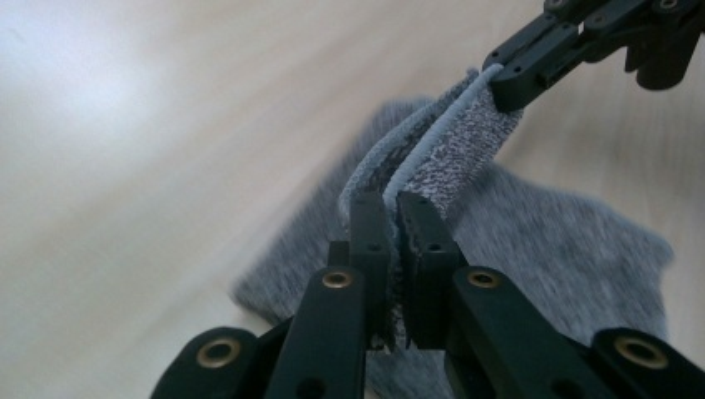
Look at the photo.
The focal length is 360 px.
**Question:** Find the distance between point column 132, row 270 and the camera.
A) 0.153 metres B) 0.075 metres
**Answer:** A

**Question:** how far behind point column 501, row 369, depth-wise, is point column 29, row 97?
A) 0.144 metres B) 0.089 metres C) 0.055 metres
**Answer:** A

**Question:** Find the depth of point column 675, row 338.
A) 0.095 metres B) 0.179 metres C) 0.051 metres D) 0.336 metres
**Answer:** B

**Question:** How far do you reckon point column 59, row 218 is from point column 675, row 338?
A) 0.082 metres B) 0.299 metres C) 0.157 metres D) 0.043 metres
**Answer:** B

